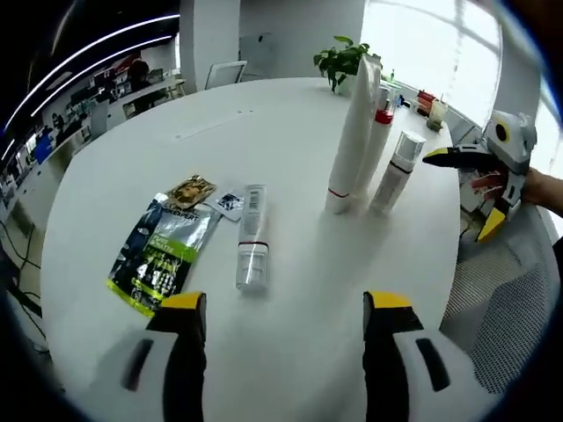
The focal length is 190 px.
Is the small white tube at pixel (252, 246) more than 0.01 m wide? Yes or no?
Answer: Yes
On the screen, to get to the small white tube, which vertical direction does the potted plant need to take?
Answer: Down
Compared with the small white tube, is the potted plant farther from the camera or closer to it?
Answer: Farther
